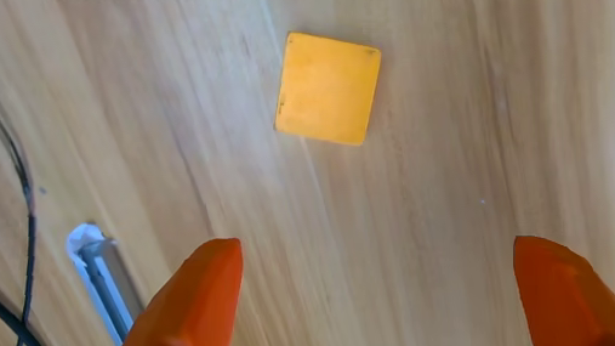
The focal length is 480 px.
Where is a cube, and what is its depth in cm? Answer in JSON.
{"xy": [328, 89], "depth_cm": 19.3}
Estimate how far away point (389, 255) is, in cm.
26.3
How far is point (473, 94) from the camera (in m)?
0.236
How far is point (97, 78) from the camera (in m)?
0.225
